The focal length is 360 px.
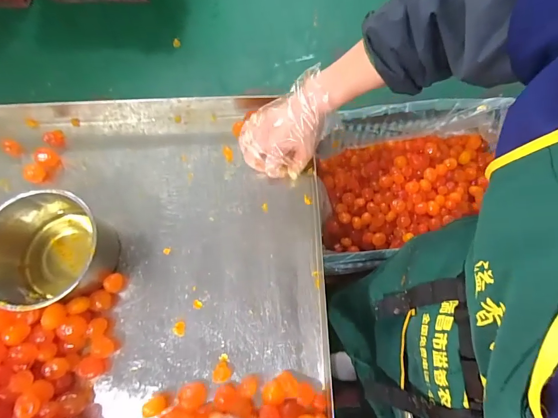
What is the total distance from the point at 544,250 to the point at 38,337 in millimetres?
557

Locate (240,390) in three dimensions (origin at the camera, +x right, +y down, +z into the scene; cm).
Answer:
(-5.0, 24.1, 48.0)

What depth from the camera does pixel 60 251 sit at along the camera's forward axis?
0.551 meters

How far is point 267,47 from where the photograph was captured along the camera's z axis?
6.562 ft

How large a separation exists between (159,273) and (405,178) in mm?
534

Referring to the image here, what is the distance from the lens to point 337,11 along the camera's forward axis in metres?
2.155

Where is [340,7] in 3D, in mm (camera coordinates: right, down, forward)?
(387, -1250, 2186)

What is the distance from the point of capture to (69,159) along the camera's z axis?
2.010 feet

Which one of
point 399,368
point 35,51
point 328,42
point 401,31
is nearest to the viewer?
point 401,31

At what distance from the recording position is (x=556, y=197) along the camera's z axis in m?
0.205

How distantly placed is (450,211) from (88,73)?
1.591 m

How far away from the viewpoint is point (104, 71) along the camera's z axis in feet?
5.406

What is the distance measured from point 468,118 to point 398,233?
0.930 feet

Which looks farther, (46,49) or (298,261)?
(46,49)

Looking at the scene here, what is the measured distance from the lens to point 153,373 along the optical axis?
19.86 inches

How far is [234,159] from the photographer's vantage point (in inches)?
23.25

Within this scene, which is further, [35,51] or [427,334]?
[35,51]

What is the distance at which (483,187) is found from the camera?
757 mm

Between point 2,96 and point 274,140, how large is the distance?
1.524 meters

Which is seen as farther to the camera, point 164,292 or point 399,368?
point 164,292

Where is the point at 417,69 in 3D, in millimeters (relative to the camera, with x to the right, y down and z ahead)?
(156, -157, 388)

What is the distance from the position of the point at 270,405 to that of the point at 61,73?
1.651 m

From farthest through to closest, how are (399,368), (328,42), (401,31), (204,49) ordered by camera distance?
(328,42)
(204,49)
(399,368)
(401,31)
